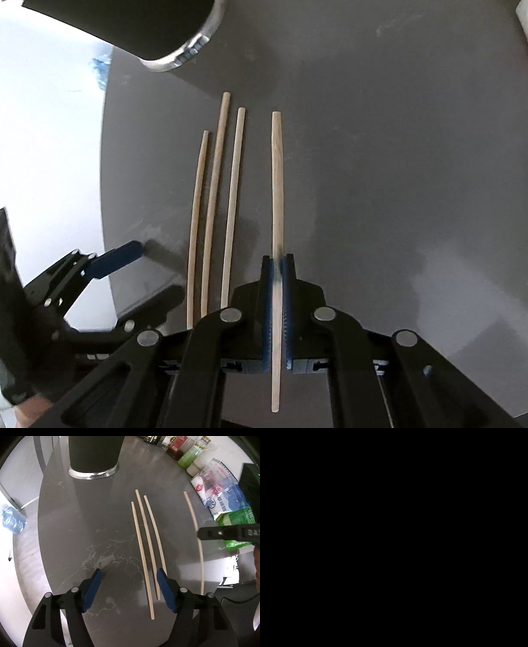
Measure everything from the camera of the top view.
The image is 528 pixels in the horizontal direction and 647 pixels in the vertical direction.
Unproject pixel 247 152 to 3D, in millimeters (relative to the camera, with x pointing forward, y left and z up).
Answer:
(182, 12, 43)

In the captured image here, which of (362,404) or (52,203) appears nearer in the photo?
(362,404)

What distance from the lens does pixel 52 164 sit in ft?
3.250

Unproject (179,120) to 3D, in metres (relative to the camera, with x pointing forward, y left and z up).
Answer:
(0.209, 0.074, 0.080)

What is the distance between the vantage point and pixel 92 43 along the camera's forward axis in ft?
3.562

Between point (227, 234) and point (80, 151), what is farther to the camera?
point (80, 151)

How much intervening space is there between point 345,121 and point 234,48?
111 mm

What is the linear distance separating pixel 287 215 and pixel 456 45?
170 mm

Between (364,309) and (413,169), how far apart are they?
9.2 centimetres

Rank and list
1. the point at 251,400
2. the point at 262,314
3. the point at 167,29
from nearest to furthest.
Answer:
the point at 262,314, the point at 167,29, the point at 251,400

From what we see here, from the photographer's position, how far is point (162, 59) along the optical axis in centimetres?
20.7

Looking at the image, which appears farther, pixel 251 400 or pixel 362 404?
pixel 251 400

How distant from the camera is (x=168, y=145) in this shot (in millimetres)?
214

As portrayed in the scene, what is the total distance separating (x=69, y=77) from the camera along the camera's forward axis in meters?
1.004

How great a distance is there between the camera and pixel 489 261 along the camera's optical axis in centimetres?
11.7

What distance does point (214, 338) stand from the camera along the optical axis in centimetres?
7.1

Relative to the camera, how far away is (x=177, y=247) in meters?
0.214

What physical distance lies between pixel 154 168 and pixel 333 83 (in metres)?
0.165

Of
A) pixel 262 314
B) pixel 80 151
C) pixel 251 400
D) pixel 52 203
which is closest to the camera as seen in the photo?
pixel 262 314

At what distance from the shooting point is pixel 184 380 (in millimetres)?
54

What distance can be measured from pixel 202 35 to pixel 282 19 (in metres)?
0.074

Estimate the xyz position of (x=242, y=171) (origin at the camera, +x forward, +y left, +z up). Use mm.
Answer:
(184, 15, 30)

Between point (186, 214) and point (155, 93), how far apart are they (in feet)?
0.407
